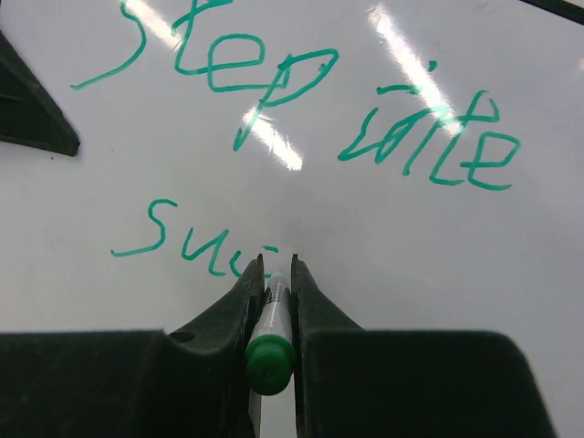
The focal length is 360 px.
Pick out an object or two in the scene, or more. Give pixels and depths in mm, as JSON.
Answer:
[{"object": "green-capped marker", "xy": [271, 342], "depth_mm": 76}]

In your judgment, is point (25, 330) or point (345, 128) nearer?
point (345, 128)

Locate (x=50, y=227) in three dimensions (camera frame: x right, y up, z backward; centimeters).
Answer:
(-14.5, -0.4, -21.1)

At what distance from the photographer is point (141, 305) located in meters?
0.214

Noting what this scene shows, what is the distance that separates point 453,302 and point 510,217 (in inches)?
2.11

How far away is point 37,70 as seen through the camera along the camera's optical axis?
193mm

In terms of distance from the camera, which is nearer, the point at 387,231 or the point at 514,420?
the point at 514,420

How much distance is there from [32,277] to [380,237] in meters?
0.210

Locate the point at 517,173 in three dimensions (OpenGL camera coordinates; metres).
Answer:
(0.112, 0.024, -0.178)

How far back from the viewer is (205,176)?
19.7cm

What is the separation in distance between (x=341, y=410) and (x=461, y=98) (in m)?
0.180

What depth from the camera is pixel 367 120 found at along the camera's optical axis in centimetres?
18.1

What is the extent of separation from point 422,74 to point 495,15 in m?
0.041

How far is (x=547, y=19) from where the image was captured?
0.163 metres

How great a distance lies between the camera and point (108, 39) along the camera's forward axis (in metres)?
0.187

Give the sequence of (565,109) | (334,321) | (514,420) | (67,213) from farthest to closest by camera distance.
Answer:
(67,213)
(565,109)
(334,321)
(514,420)

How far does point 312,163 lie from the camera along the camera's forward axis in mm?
189

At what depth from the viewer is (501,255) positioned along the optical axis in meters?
0.187
